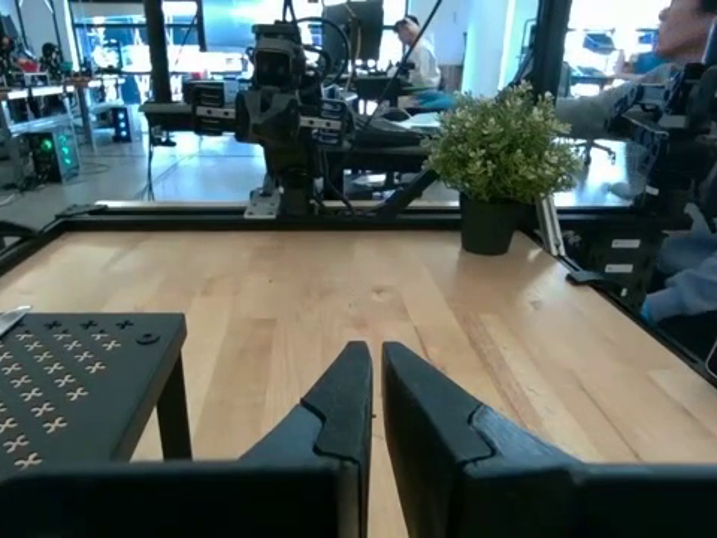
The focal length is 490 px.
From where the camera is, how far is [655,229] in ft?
2.627

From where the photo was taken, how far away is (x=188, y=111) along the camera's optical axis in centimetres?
118.9

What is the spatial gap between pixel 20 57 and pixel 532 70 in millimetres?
5431

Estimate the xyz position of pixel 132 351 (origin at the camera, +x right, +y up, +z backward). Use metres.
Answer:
(-0.091, -0.033, -0.187)

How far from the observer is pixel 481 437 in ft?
0.213

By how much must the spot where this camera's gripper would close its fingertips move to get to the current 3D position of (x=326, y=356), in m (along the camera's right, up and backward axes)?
(-0.033, -0.059, -0.326)

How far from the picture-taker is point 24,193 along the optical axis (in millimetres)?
3983

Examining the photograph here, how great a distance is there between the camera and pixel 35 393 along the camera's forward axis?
0.160m

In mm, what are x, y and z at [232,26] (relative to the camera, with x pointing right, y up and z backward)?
(-281, 538, -1055)

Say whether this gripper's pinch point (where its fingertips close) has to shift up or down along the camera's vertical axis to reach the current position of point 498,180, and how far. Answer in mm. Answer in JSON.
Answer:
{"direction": "up", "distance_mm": 129}

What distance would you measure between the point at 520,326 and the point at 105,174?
507.4cm

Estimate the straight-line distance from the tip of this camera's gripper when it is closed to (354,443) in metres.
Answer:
0.047

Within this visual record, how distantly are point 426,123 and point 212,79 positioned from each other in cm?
57.1

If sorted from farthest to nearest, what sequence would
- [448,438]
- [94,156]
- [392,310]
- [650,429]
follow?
[94,156]
[392,310]
[650,429]
[448,438]

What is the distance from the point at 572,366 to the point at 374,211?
42.2 cm

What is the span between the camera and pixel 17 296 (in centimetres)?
51.6

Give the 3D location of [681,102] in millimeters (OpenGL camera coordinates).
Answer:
(476, 246, -741)

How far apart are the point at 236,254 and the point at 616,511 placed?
0.644 m

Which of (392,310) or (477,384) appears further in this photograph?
(392,310)

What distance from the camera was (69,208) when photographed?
0.759 meters

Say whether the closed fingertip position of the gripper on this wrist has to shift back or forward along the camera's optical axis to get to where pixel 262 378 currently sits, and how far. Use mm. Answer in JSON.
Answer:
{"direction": "forward", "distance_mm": 290}

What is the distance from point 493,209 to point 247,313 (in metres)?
0.349

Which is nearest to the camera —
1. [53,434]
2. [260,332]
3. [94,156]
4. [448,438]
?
[448,438]

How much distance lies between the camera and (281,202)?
30.38 inches

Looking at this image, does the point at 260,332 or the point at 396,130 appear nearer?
the point at 260,332

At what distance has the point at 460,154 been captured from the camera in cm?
61.3

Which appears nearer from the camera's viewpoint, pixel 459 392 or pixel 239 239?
pixel 459 392
